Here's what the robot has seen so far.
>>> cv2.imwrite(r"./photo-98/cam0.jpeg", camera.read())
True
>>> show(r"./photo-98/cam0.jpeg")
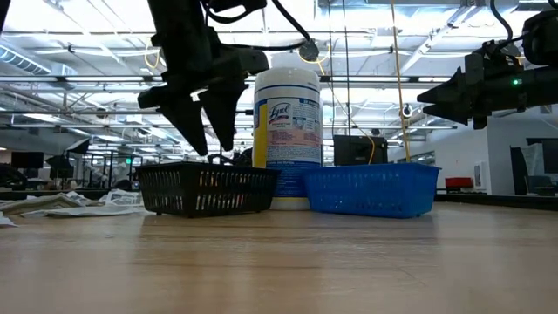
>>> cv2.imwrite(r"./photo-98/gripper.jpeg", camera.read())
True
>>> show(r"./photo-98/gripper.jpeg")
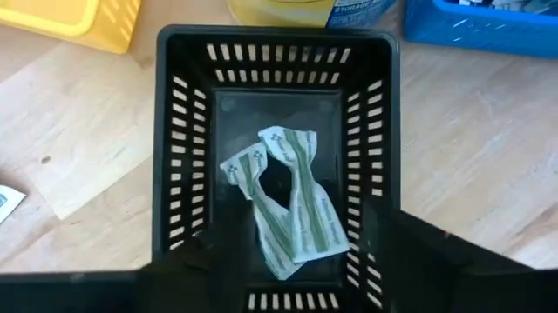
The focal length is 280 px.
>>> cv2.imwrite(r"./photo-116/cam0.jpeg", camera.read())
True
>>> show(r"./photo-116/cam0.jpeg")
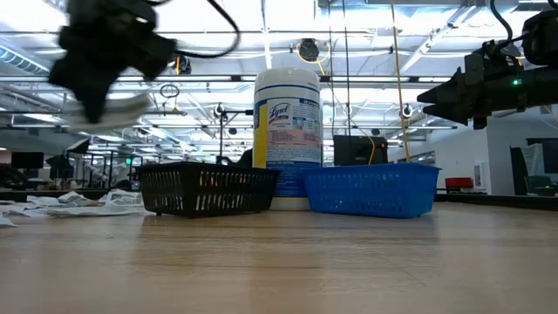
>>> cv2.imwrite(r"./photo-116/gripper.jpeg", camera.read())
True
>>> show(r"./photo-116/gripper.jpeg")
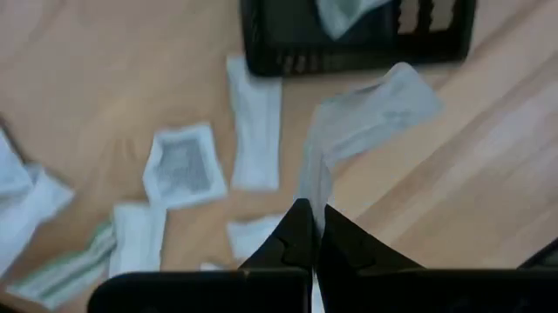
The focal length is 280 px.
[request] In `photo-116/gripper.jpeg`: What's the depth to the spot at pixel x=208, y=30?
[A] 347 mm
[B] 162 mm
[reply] B
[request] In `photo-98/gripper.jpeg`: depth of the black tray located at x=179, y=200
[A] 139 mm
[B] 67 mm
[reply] A
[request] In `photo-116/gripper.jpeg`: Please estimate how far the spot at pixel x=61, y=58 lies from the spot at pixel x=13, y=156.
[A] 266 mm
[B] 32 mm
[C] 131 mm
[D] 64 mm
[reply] D
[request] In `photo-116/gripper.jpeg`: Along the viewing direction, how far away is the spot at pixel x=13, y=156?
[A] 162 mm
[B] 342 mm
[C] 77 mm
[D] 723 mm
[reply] A
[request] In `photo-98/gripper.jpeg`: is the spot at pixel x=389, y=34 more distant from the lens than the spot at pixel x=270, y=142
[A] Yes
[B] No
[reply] B
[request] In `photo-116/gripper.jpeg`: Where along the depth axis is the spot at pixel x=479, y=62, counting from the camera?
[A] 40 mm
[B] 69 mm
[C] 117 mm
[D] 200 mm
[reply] D
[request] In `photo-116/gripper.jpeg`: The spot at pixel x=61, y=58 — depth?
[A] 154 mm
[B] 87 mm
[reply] A
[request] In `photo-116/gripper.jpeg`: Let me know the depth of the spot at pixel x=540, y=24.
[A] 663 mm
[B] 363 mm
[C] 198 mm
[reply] C
